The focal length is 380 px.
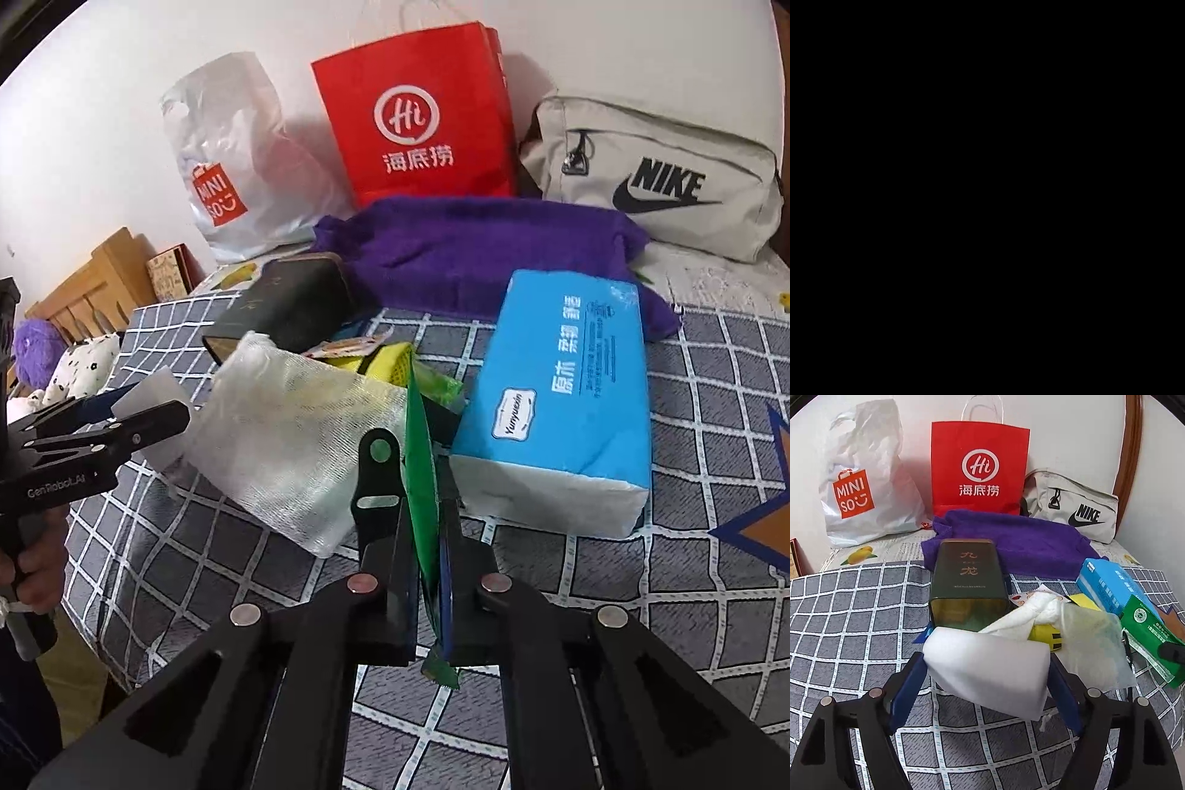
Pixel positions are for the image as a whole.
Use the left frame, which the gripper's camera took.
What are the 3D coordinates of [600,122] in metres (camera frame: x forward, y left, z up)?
(0.300, -0.228, 0.325)

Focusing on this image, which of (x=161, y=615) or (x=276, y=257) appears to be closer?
(x=161, y=615)

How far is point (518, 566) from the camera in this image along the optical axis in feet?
0.527

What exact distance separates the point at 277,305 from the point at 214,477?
0.489 feet

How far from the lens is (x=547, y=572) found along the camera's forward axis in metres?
0.154

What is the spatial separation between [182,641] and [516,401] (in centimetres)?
23.8

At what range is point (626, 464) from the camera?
12.7 centimetres

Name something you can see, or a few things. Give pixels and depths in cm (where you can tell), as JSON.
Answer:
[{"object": "blue tissue pack", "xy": [567, 395], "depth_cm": 15.3}, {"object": "white gauze cloth", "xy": [300, 450], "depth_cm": 17.6}, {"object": "flat green packet", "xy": [424, 463]}, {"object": "purple towel", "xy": [482, 249], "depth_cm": 37.6}]

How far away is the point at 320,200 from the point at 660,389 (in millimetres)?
496

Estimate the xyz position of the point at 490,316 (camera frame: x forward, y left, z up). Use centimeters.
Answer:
(28.8, -7.6, 6.4)

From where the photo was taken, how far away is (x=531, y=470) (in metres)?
0.138

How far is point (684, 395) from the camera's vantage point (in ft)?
0.635

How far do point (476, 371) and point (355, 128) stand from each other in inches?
15.51

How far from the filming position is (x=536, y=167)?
39.5 centimetres

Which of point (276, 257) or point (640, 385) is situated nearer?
point (640, 385)

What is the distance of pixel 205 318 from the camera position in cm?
42.4

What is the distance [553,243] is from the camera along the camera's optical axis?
362 millimetres

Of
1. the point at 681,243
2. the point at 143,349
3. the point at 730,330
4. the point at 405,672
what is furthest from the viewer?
the point at 143,349
